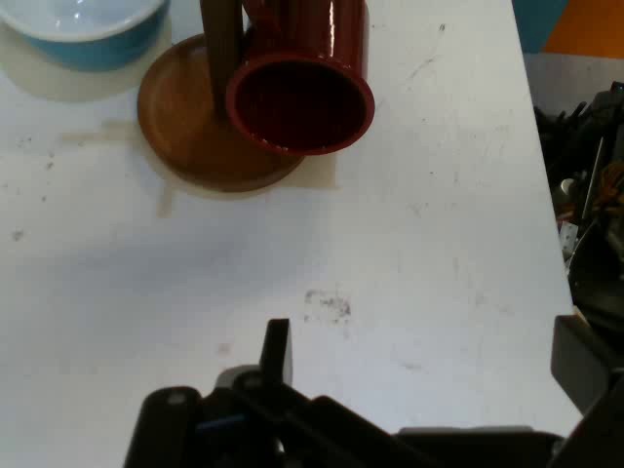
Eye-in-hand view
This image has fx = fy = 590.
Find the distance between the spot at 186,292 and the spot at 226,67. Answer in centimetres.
roughly 16 centimetres
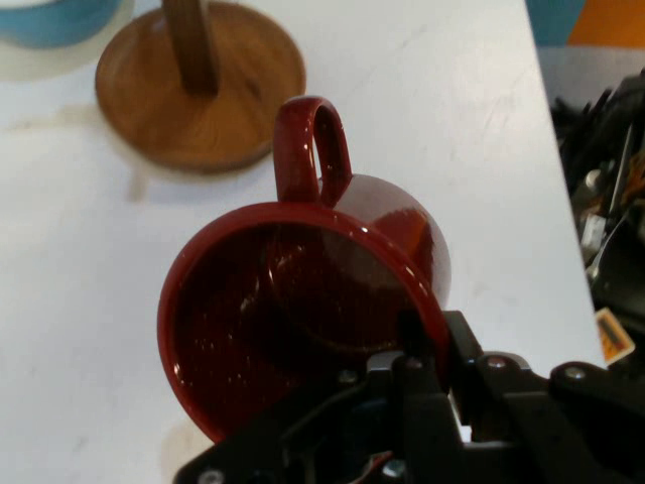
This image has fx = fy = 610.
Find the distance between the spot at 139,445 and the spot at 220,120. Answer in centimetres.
roughly 22 centimetres
